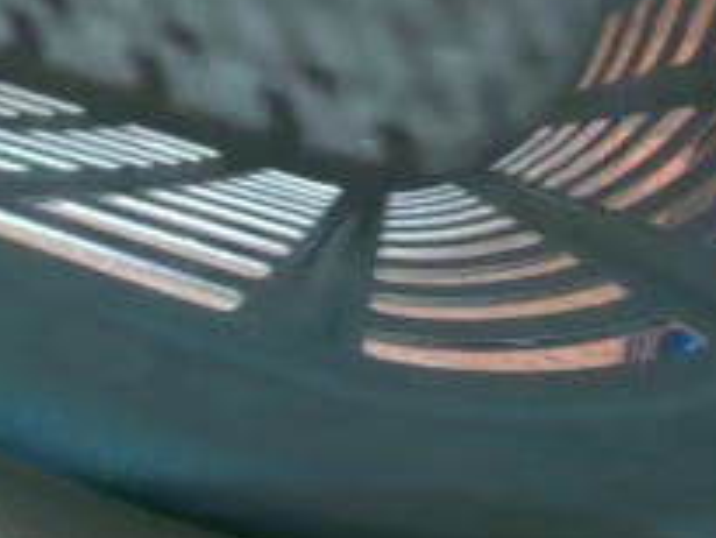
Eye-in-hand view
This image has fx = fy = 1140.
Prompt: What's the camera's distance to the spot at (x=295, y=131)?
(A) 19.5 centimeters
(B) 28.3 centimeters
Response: B

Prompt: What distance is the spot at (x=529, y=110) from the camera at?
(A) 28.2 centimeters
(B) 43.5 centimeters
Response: A

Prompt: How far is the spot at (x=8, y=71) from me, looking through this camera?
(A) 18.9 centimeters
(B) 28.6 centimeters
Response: B

